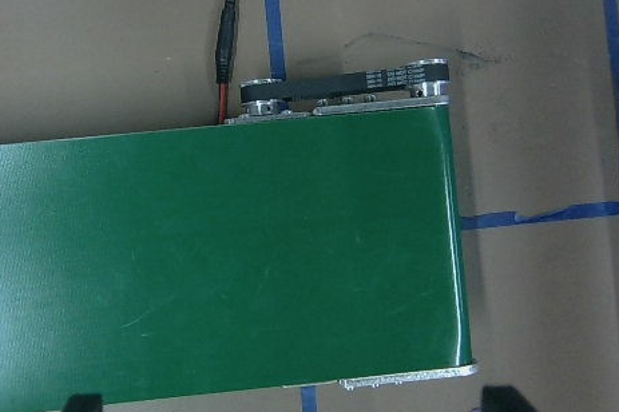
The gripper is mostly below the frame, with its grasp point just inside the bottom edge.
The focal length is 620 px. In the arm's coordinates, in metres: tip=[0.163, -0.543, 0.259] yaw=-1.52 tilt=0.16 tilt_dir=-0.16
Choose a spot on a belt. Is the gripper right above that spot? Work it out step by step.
Belt: pixel (130, 281)
Going straight down, the gripper lands at: (252, 300)
Offset right in the picture ≈ -0.069 m
Offset up in the picture ≈ 0.011 m
Picture right, in the arm's axes = (cos(yaw), sin(yaw)) = (cos(-1.52), sin(-1.52)) = (0.051, -0.999)
Picture up, in the arm's axes = (-sin(yaw), cos(yaw)) = (0.999, 0.051)
Move = offset right × picture right + offset up × picture up = -0.069 × (0.051, -0.999) + 0.011 × (0.999, 0.051) = (0.007, 0.069) m
New position = tip + move = (0.163, -0.543) + (0.007, 0.069) = (0.170, -0.474) m
Distance to move = √(0.007² + 0.069²) = 0.069 m
Lined up (within 0.02 m)? 0.069 ≥ 0.02, so no
